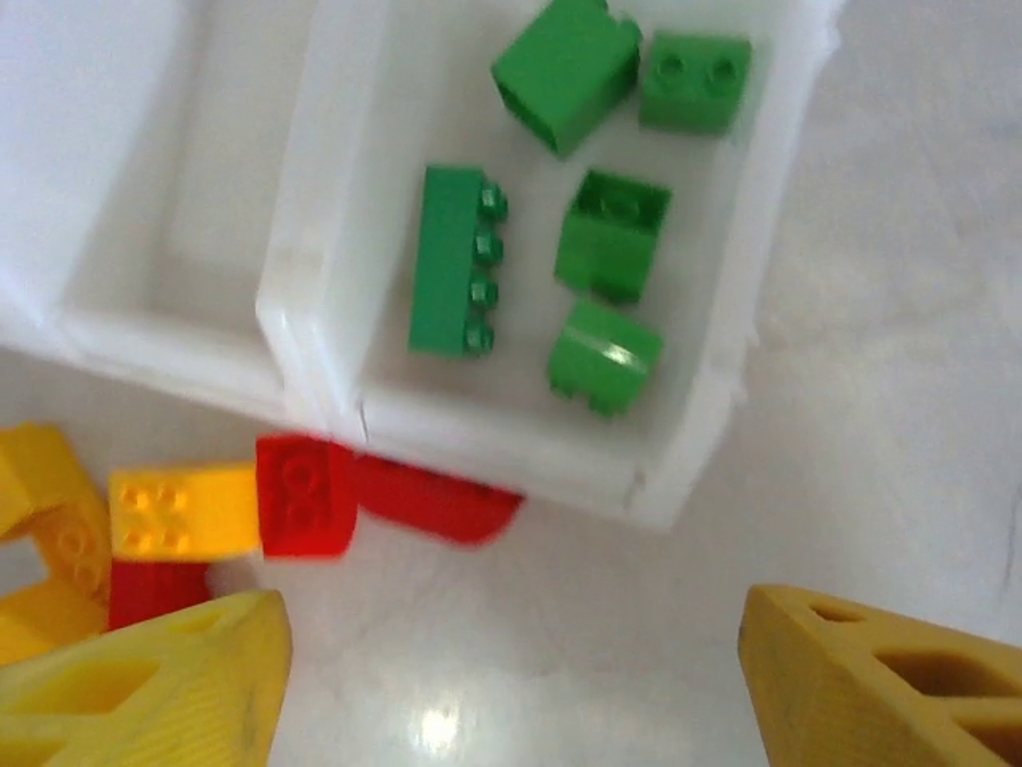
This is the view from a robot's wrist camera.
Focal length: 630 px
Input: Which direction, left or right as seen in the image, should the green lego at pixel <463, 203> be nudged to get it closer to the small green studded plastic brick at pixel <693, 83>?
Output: Right
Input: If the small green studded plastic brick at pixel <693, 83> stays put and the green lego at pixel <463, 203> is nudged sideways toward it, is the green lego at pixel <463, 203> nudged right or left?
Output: Right
